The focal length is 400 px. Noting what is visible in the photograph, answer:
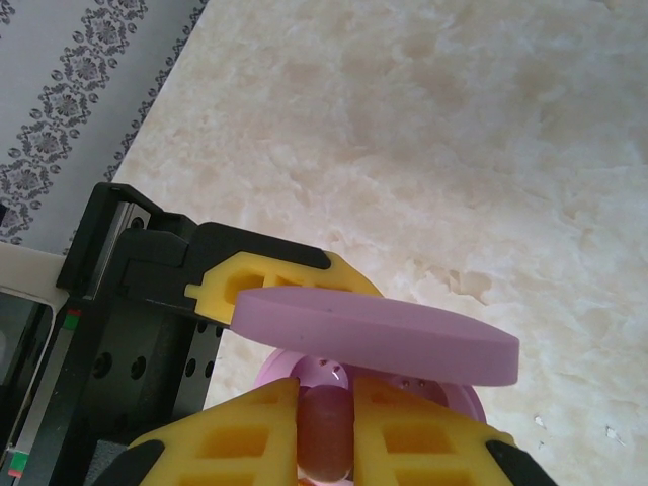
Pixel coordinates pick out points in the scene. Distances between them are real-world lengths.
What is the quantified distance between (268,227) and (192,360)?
0.338 m

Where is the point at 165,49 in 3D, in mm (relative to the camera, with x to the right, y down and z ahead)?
(-260, -325, 648)

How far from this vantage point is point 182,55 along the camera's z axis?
1.954 ft

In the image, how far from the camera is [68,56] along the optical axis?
1.765 ft

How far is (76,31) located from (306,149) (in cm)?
36.4

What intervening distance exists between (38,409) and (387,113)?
0.424 m

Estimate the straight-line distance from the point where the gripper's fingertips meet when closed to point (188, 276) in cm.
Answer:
4.8

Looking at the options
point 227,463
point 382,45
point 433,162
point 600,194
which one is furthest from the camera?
point 382,45

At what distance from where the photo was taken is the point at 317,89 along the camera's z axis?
0.492 m

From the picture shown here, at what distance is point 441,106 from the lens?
0.428m

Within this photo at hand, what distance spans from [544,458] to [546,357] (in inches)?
3.21

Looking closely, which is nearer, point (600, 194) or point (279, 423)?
point (279, 423)

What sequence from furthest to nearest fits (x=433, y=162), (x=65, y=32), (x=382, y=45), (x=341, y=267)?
(x=65, y=32) → (x=382, y=45) → (x=433, y=162) → (x=341, y=267)

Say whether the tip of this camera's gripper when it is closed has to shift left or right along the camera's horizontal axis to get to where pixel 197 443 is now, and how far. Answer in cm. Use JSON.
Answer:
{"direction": "left", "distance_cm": 2.1}

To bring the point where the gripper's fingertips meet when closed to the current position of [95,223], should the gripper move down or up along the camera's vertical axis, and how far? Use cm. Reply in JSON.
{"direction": "up", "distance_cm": 4.2}

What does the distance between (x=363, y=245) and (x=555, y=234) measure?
0.595 feet

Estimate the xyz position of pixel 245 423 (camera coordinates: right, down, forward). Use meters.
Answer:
(-0.014, 0.031, 0.070)

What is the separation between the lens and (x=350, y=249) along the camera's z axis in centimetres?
43.1

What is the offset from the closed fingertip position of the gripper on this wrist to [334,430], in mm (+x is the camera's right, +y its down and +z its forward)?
(2, 2, -12)

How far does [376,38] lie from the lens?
0.477 m

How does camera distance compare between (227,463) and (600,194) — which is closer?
(227,463)

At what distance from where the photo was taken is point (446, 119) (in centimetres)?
42.3

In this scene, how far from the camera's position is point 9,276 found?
0.346 ft

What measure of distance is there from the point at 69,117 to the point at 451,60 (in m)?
0.527

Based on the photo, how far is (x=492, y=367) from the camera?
0.228 feet

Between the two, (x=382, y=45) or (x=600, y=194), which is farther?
(x=382, y=45)

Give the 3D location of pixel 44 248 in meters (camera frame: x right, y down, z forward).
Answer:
(-0.438, 0.002, 0.616)
